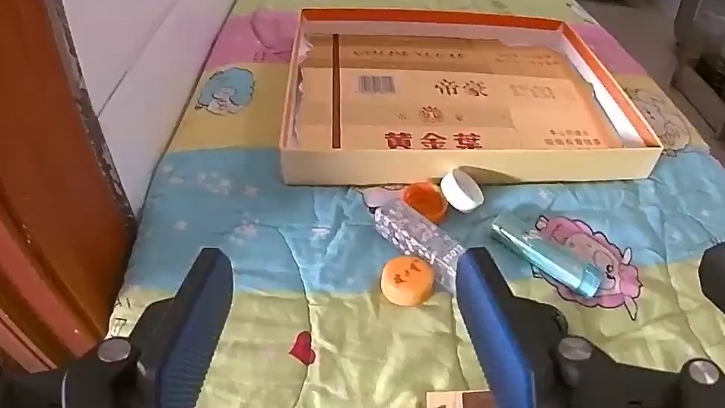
If the orange cap at column 426, row 199 is pushed straight away from the teal lighter, which way does the orange cap at column 426, row 199 slide in the image, left or right?
Answer:
left
Would the teal lighter appear on the right or left if this photo were shown unmirrored?
Answer:
right
